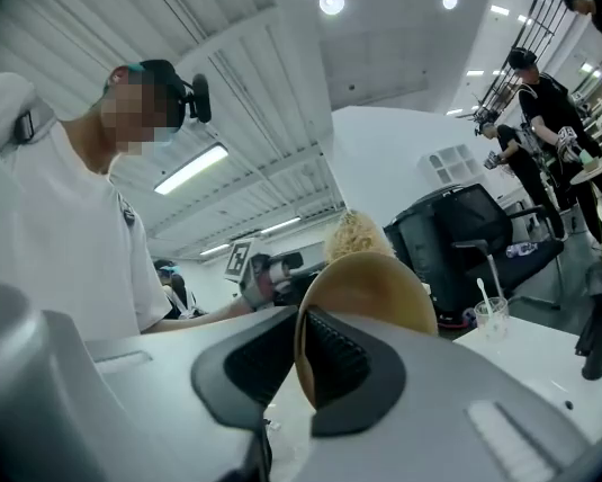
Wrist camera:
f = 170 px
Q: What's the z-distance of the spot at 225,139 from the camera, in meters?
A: It's roughly 1.787 meters from the lens.
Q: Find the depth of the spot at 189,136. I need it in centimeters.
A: About 158.5 centimeters from the camera.
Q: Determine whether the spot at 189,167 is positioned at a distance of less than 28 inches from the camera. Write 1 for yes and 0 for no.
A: 0
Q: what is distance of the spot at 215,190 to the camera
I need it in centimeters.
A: Maybe 283.5 centimeters.
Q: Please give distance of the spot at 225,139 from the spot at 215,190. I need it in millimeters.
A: Approximately 1268 millimeters.
